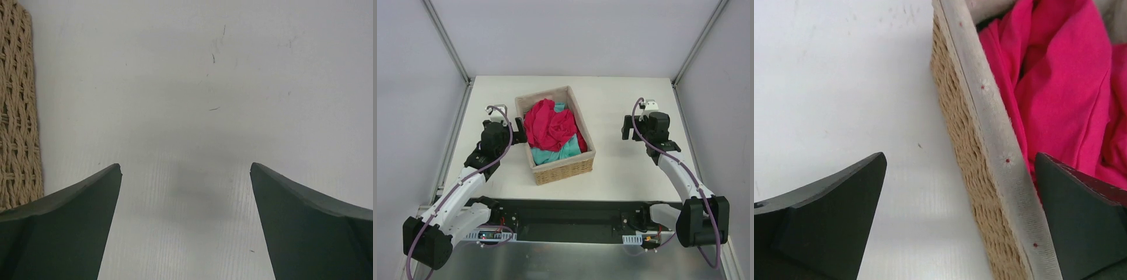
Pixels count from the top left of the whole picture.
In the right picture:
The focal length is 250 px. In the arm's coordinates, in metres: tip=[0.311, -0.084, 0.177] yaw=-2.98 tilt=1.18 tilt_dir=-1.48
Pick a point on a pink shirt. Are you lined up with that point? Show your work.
Pink shirt: at (1064, 67)
Spot straight below the gripper: (935, 184)
Error right in the picture ~ 0.091 m
Error up in the picture ~ 0.079 m
Picture right, in the arm's axes = (cos(yaw), sin(yaw)) = (cos(-2.98), sin(-2.98)) = (-0.987, -0.161)
Picture up, in the arm's axes = (-sin(yaw), cos(yaw)) = (0.161, -0.987)
Move = error right * picture right + error up * picture up = 0.091 * (-0.987, -0.161) + 0.079 * (0.161, -0.987) = (-0.077, -0.093) m
New position = tip + move = (0.311, -0.084) + (-0.077, -0.093) = (0.234, -0.177) m
Distance to move = sqrt((-0.077)**2 + (-0.093)**2) = 0.121 m
Lined up (within 0.02 m)? 0.121 >= 0.02, so no
